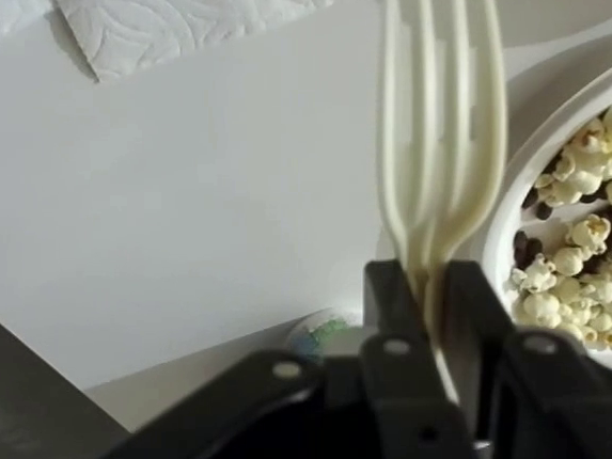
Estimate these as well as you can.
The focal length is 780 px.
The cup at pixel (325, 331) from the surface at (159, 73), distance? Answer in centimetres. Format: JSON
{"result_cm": 17.2}
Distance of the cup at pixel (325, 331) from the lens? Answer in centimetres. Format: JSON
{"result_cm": 41.3}
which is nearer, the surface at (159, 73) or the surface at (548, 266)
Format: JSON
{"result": "surface at (159, 73)"}
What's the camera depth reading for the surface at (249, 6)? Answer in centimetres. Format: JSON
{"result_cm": 29.1}
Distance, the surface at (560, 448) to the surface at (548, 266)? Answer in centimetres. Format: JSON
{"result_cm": 29.8}
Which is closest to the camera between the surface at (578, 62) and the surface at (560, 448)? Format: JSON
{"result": "surface at (560, 448)"}
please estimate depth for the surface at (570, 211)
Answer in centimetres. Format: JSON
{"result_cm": 37.6}
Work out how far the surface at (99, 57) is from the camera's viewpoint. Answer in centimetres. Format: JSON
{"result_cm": 29.5}
